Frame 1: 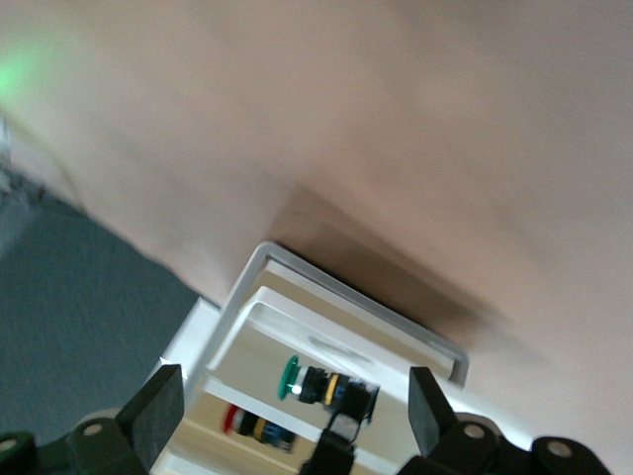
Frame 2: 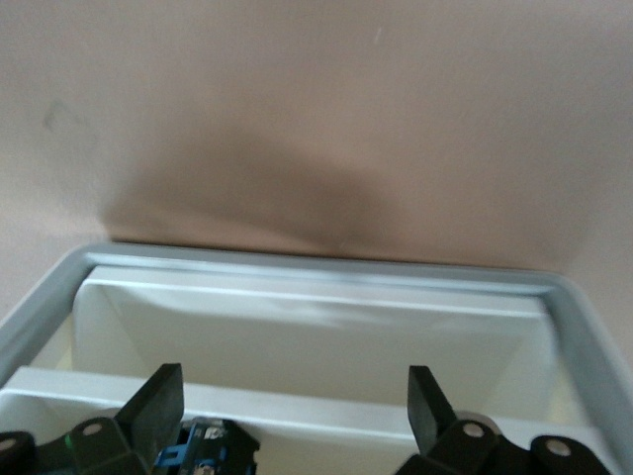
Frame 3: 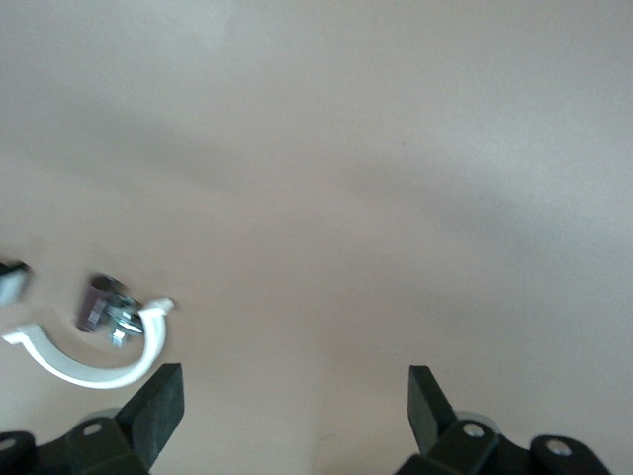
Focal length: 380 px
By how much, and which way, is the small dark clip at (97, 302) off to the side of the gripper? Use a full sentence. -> Seen from the wrist camera, the small dark clip at (97, 302) is offset from the fingertips by 0.231 m left.
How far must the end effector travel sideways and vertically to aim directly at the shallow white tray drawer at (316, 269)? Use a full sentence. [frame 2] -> The alignment correction needed for the shallow white tray drawer at (316, 269) in the end effector's frame is 0.009 m right and 0.043 m up.
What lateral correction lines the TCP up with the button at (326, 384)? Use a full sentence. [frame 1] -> To be in line with the button at (326, 384), the fingertips should slide 0.016 m right.
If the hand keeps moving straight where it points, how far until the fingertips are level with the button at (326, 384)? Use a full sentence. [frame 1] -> The forward distance from the fingertips along the approach axis to the button at (326, 384) is 0.116 m.
